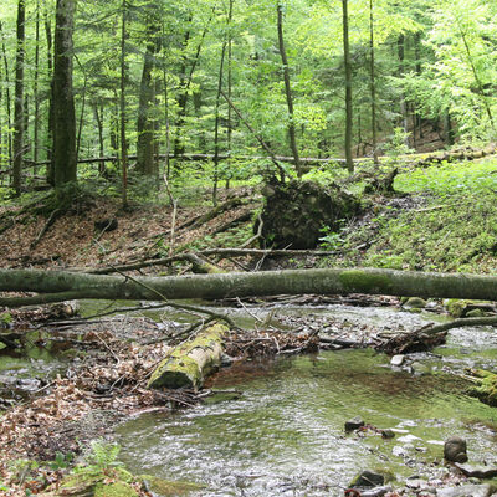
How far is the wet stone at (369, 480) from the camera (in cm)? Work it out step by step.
Edges: (351, 480), (385, 480)
Real size ~ 26.1 cm
Size in the image = 385 - 351 = 34 px
Focal length ~ 470 px
Depth = focal length * real size / size in the image = 470 * 26.1 / 34 = 360.8 cm
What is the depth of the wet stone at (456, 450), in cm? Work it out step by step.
Edges: (455, 436), (455, 462)
Real size ~ 21.9 cm
Size in the image = 462 - 436 = 26 px
Depth = focal length * real size / size in the image = 470 * 21.9 / 26 = 395.9 cm
